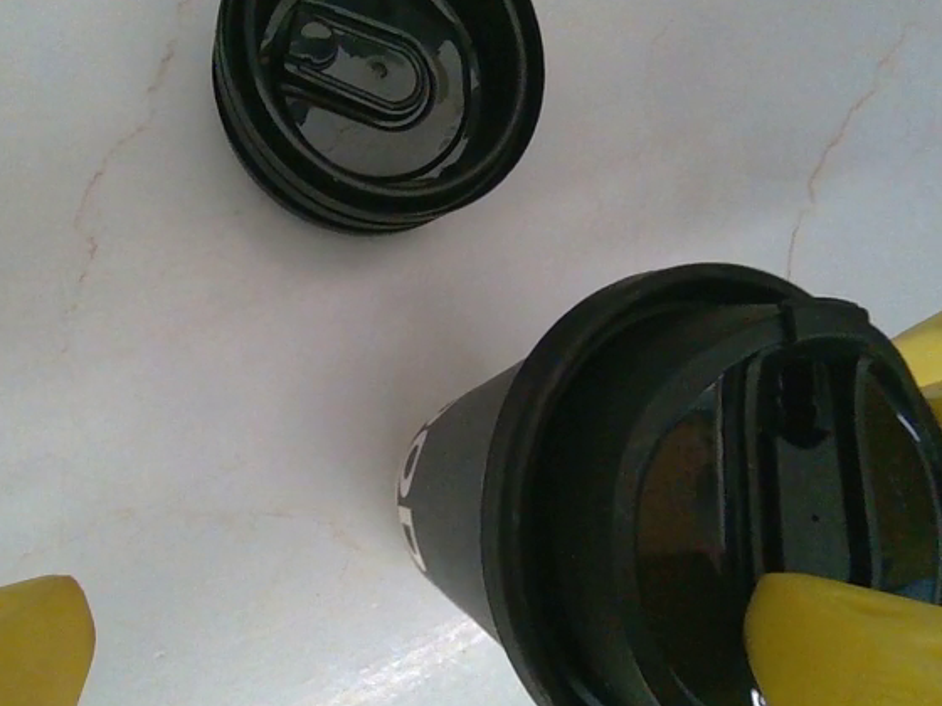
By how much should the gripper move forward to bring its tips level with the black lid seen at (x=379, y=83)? 136 mm
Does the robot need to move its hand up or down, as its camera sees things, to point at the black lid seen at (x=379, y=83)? up
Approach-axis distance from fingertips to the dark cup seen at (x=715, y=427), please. 12 mm
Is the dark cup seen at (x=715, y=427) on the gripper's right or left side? right
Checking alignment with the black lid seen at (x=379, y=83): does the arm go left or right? left
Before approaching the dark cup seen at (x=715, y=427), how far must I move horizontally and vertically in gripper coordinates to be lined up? right by 43 mm; up by 23 mm
